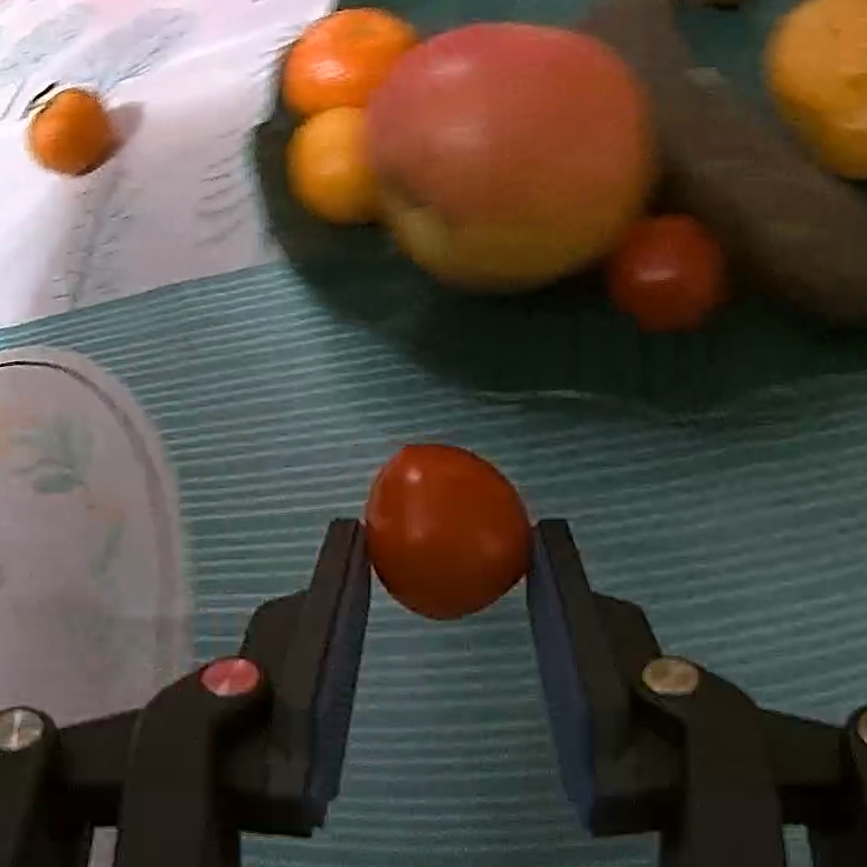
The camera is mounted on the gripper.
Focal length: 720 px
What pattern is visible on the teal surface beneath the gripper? Stripes
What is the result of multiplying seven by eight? Fifty-six
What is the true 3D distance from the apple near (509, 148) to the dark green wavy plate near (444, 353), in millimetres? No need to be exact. 46
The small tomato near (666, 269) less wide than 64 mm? Yes.
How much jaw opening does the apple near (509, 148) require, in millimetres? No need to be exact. 66
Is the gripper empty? No, it is not.
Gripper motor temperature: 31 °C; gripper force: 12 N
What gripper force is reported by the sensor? The reported gripper force is 12 N.
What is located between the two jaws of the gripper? A small red tomato
